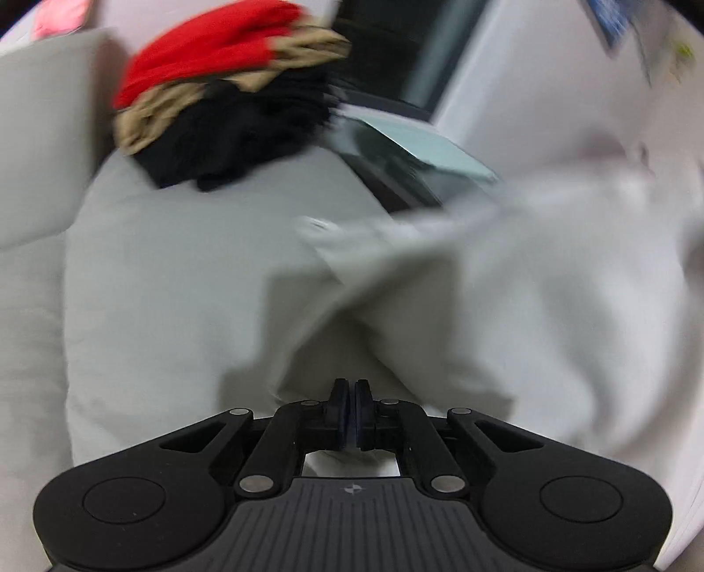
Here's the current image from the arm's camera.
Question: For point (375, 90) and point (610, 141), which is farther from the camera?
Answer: point (610, 141)

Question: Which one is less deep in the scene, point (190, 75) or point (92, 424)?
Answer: point (92, 424)

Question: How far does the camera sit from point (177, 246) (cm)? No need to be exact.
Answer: 20

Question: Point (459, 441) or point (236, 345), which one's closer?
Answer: point (459, 441)

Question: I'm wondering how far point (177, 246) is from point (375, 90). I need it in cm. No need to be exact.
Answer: 70

